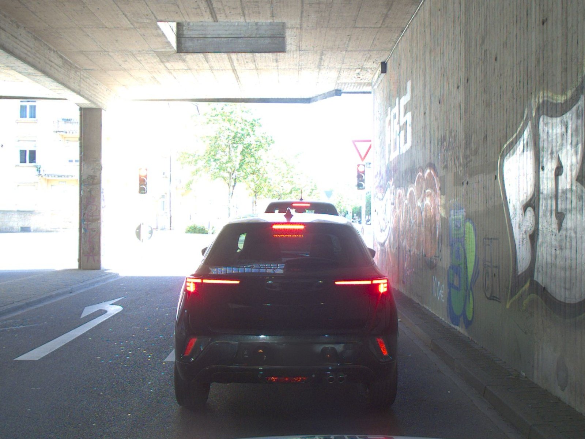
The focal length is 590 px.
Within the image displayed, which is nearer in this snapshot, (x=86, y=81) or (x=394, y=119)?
(x=394, y=119)

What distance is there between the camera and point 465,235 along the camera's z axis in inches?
296

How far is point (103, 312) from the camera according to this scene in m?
9.51

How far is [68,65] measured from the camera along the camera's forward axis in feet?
43.2

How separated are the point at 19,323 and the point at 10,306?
1.24 metres

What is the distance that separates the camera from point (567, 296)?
469 cm

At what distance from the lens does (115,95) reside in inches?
652

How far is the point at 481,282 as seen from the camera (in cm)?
684

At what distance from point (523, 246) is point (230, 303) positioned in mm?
3074

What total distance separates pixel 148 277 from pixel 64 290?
3.48 meters

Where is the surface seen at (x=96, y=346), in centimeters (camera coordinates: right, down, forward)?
(-229, 142, 701)

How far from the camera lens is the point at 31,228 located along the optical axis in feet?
156

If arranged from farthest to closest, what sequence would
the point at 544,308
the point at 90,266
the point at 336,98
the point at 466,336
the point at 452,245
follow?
the point at 336,98 → the point at 90,266 → the point at 452,245 → the point at 466,336 → the point at 544,308

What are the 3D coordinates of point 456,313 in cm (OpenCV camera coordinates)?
(218, 119, 778)

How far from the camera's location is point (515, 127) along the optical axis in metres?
5.79

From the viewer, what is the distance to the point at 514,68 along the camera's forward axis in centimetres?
581

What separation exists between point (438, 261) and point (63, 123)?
43643 millimetres

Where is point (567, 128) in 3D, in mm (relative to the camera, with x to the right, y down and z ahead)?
(2229, -703, 4700)

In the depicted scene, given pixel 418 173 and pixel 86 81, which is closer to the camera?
pixel 418 173

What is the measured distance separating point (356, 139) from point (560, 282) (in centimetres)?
1518

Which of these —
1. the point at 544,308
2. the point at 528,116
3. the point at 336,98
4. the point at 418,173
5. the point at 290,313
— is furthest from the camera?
the point at 336,98

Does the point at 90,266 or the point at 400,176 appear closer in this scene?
the point at 400,176

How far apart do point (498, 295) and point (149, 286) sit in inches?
334
